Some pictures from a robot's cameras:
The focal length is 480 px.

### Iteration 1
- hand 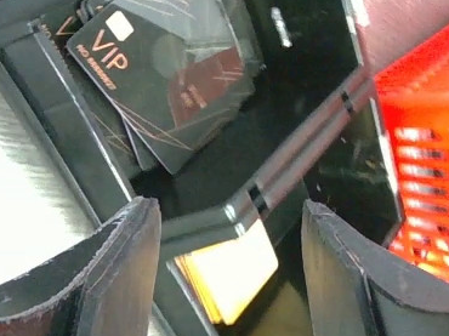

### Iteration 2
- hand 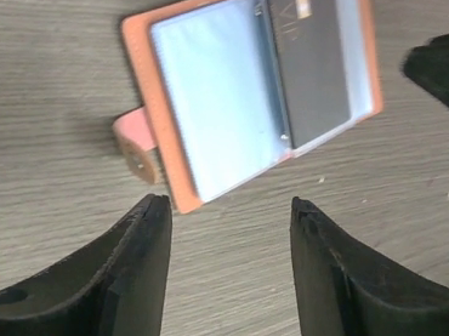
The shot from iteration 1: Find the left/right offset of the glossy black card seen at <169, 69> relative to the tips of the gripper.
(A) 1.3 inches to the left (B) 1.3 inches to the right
(A)
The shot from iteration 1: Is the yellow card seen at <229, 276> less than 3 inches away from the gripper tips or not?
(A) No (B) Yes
(A)
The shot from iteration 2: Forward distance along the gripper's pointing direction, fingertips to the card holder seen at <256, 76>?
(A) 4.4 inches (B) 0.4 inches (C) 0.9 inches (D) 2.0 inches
(A)
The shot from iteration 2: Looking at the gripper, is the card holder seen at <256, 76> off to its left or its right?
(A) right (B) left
(A)
